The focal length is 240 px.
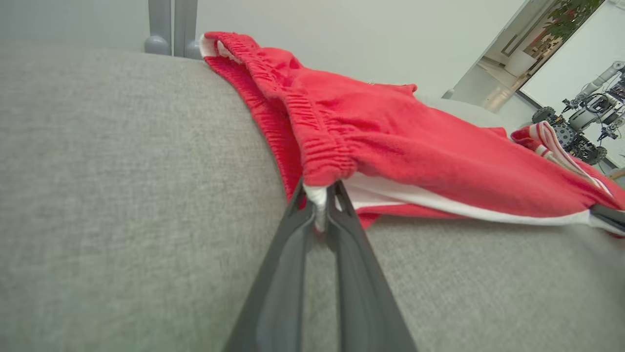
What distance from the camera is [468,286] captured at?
118 millimetres

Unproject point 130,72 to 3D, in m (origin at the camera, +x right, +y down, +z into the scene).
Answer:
(-0.109, -0.057, 0.139)

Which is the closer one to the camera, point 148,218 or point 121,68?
point 148,218

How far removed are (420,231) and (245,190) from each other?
3.86 inches

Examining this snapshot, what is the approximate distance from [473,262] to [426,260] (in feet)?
0.119

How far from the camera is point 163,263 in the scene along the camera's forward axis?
0.254ft

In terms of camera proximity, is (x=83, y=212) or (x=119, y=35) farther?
(x=119, y=35)

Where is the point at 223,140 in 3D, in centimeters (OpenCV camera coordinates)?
(-4.7, -1.5, 12.5)

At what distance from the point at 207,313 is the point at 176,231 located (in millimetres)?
31

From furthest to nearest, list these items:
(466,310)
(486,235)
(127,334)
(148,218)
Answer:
1. (486,235)
2. (466,310)
3. (148,218)
4. (127,334)

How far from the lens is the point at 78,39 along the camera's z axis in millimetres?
368

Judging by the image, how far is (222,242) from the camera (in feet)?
0.293

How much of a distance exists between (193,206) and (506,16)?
108.3cm

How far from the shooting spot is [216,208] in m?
0.097

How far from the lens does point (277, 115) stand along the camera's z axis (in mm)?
147

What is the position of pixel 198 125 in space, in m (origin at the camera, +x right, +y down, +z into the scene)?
(-0.060, -0.022, 0.125)

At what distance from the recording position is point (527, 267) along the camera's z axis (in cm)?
15.0

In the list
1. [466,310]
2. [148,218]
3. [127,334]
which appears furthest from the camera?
[466,310]

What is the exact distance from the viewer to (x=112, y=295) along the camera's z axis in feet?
0.221

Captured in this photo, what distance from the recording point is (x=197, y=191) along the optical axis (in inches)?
3.90

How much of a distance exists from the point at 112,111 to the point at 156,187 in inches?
2.04

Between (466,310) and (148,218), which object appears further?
(466,310)

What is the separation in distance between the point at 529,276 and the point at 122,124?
246mm
